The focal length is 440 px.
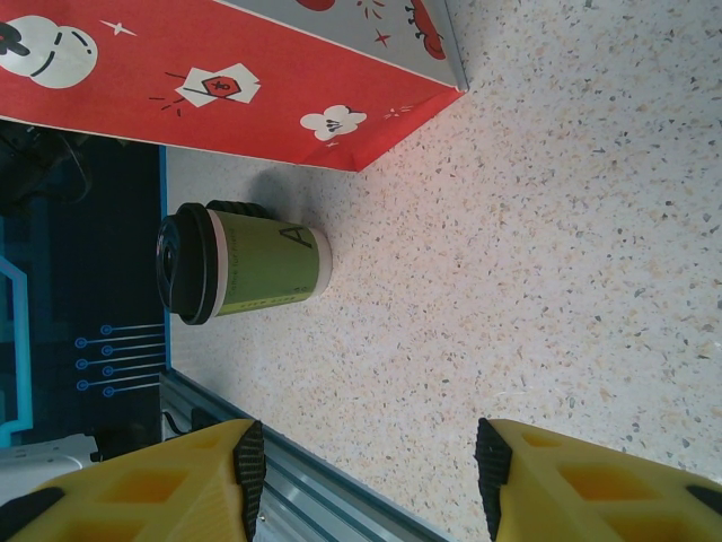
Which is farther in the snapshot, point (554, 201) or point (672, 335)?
point (554, 201)

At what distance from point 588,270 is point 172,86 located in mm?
214

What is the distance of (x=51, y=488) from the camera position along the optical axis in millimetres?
64

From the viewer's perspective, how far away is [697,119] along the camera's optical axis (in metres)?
0.170

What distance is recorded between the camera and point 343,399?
36.1 cm

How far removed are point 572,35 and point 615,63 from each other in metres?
0.028

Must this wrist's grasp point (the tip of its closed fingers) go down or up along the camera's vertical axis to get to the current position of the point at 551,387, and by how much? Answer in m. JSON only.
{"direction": "down", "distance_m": 0.022}

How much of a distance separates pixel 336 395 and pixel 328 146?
7.91 inches

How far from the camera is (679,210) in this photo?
0.576ft

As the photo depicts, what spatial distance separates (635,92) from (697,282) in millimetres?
84

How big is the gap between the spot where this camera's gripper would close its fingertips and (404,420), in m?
0.224

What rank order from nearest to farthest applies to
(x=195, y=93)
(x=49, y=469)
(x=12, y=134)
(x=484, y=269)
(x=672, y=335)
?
(x=672, y=335)
(x=195, y=93)
(x=484, y=269)
(x=12, y=134)
(x=49, y=469)

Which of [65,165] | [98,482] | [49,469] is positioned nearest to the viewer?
[98,482]

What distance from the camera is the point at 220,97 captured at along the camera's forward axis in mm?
223

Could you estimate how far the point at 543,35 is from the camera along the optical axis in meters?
0.218

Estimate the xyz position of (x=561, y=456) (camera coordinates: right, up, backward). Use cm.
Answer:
(3.2, -2.9, -7.1)

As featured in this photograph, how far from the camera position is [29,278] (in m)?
0.705

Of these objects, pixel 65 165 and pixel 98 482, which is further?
pixel 65 165

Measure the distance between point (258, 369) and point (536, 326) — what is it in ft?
1.114

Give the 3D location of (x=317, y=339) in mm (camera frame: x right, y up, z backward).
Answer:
(-40, -56, -390)

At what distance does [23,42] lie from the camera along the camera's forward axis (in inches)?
6.64

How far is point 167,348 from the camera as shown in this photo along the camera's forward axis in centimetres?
82.6

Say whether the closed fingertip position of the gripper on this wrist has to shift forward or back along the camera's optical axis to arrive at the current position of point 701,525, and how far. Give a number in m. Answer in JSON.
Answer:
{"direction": "back", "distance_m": 0.039}

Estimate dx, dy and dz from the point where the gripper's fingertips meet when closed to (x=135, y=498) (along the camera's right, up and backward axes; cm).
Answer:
(-3.8, -0.1, 2.3)

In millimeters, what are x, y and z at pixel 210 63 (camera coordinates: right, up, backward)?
(-69, 96, -198)

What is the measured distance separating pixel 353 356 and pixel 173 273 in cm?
14.6
